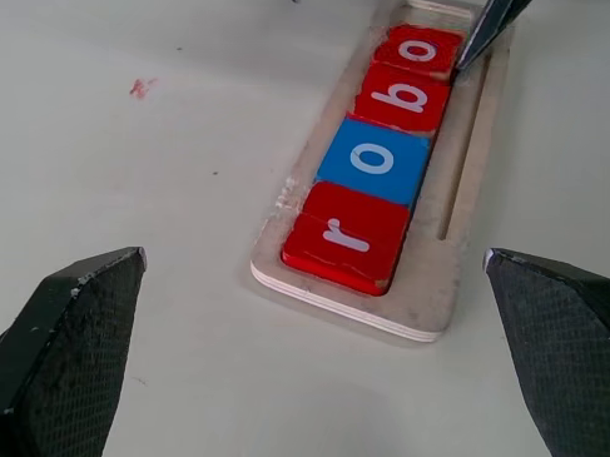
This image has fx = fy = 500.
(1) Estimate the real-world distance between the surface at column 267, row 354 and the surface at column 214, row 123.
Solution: 91 millimeters
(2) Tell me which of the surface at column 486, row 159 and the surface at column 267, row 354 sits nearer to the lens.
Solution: the surface at column 267, row 354
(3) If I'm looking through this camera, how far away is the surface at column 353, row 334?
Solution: 137 millimeters
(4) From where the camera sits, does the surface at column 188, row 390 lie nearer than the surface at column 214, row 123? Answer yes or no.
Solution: yes
